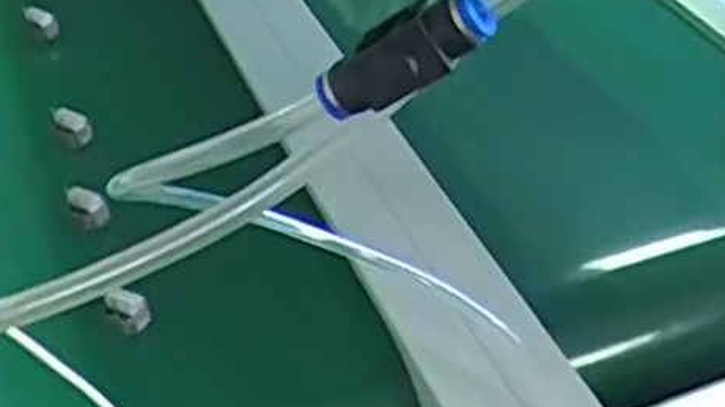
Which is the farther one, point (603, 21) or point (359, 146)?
point (603, 21)

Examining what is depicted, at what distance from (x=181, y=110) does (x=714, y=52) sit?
0.445 m

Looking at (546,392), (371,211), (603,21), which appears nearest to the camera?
(546,392)

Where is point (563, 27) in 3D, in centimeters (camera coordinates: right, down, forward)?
(20.8, -18.2, 105.6)

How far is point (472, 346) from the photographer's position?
0.583 m

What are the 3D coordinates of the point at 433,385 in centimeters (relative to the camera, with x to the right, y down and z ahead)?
(4.0, 10.3, 57.7)

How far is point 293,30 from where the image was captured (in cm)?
86.3

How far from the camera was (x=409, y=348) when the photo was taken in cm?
59.2

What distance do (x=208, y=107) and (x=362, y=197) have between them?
177 mm

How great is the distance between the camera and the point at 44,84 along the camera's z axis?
829 mm

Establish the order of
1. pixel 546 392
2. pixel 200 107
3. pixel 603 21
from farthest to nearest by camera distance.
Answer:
pixel 603 21 > pixel 200 107 > pixel 546 392

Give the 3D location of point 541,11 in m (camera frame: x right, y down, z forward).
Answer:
(0.188, -0.201, 1.070)

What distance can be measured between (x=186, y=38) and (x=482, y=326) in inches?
16.48

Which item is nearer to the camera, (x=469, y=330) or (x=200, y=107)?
(x=469, y=330)

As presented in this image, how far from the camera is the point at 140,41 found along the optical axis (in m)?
0.864

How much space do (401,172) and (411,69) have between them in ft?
1.473

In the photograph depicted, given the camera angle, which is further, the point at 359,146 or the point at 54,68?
the point at 54,68

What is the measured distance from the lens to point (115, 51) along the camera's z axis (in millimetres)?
856

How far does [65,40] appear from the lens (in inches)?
33.90

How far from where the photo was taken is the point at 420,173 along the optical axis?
70.3cm

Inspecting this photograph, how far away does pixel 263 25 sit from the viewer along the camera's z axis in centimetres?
87.1

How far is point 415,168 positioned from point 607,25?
38.0 cm

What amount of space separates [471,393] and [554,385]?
47mm
